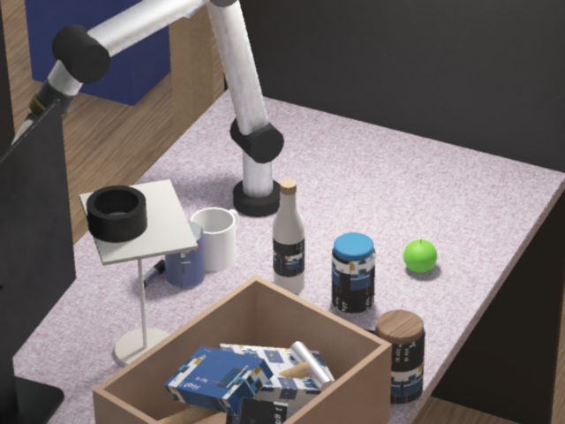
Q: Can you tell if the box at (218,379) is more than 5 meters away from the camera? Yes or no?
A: No
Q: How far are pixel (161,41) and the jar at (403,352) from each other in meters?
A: 2.42 meters
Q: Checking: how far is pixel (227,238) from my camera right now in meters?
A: 3.52 meters
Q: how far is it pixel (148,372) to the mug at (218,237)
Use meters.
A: 0.47 meters
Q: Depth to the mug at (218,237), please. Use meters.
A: 3.50 meters
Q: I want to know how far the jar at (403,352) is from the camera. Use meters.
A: 3.16 meters
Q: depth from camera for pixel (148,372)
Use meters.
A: 3.09 meters
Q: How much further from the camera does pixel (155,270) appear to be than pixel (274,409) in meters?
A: 0.57 meters
